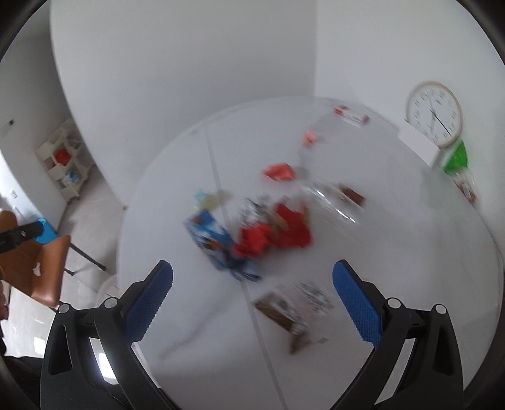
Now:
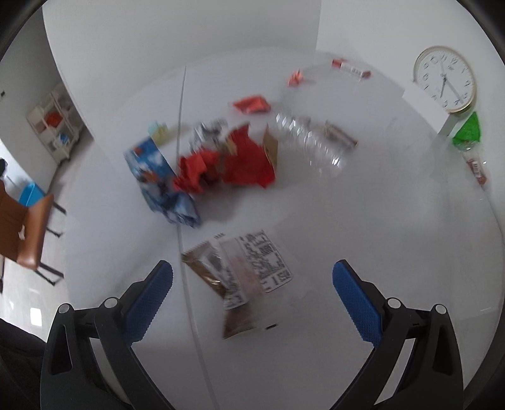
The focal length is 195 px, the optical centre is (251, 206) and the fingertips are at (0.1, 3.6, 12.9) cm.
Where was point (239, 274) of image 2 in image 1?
[301, 310]
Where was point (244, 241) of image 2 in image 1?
[299, 288]
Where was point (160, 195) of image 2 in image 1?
[226, 259]
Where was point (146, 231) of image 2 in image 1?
[214, 286]
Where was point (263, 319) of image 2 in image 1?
[317, 337]
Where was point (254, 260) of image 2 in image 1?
[309, 300]
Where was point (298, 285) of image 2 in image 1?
[338, 312]
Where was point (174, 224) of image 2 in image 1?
[239, 280]
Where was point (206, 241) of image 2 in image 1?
[270, 291]
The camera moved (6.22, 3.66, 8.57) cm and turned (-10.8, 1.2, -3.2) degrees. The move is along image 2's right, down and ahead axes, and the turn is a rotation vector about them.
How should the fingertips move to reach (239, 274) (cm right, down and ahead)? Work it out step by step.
Match in image 1: (301, 310)
Lens distortion: too large to triangulate
Estimated depth ≈ 15.4 cm
Right of the camera ≈ -1.0 cm
Down from the camera ≈ 5.6 cm
From the fingertips = (right, down, depth) - fingertips = (-1.0, 5.6, 15.4) - (0.1, 3.6, 12.9) = (-1.1, 2.0, 2.5) cm
Between the fingers? no
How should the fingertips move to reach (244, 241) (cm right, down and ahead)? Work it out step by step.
Match in image 1: (299, 288)
Lens distortion: too large to triangulate
Estimated depth ≈ 17.3 cm
Right of the camera = (x - centre x) × depth / focal length = (244 - 251) × 17.3 / 195 = -0.6 cm
Down from the camera = (y - centre y) × depth / focal length = (241 - 206) × 17.3 / 195 = 3.1 cm
From the fingertips = (right, down, depth) - fingertips = (-0.6, 3.1, 17.3) - (0.1, 3.6, 12.9) = (-0.7, -0.5, 4.4) cm
Between the fingers? no
